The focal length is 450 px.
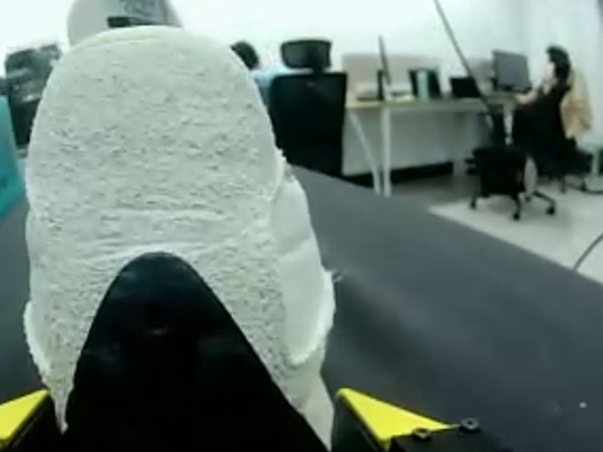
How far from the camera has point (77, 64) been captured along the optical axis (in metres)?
0.082

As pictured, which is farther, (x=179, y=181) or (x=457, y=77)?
(x=457, y=77)

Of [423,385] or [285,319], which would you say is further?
[423,385]

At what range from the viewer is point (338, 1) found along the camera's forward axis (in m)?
3.352

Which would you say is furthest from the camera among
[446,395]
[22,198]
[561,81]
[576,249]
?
[561,81]

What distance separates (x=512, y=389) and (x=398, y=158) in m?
3.854

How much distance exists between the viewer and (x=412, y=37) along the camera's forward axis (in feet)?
12.145

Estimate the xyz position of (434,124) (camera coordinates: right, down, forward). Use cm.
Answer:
(123.8, -91.4, 391.4)

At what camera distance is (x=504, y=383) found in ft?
0.499

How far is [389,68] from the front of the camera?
3620 mm

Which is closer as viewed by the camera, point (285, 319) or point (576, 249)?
point (285, 319)

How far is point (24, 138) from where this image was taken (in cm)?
229.8

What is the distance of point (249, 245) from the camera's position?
89 millimetres

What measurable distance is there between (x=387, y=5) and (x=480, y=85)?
47.89 inches

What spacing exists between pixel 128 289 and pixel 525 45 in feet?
17.600

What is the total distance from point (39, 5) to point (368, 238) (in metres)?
3.194

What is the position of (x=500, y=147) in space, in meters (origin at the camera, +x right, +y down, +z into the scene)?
(1.444, -0.554, 2.967)

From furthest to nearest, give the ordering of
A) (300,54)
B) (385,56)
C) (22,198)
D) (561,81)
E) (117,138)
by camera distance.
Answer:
(385,56)
(561,81)
(300,54)
(22,198)
(117,138)

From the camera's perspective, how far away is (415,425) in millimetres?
86

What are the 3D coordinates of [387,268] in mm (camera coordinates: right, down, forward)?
(52, 24, 263)

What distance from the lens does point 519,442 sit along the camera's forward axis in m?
0.122

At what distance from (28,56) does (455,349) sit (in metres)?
2.904

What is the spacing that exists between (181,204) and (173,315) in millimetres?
22
